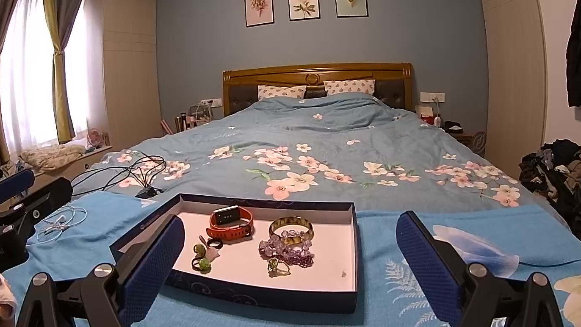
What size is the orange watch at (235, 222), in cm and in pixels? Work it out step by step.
True size: about 6.8 cm
Edges: (209, 225), (253, 221)
Size in the image = sqrt((253 - 209)^2 + (225 - 221)^2) = 44 px
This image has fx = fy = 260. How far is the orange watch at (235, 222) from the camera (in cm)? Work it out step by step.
Depth = focal length * true size / size in the image = 260 * 6.8 / 44 = 40.2 cm
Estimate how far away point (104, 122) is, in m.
2.114
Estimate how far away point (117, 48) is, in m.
2.125
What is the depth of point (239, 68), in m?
2.531
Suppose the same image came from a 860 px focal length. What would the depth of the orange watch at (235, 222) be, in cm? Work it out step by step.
Depth = focal length * true size / size in the image = 860 * 6.8 / 44 = 132.9 cm
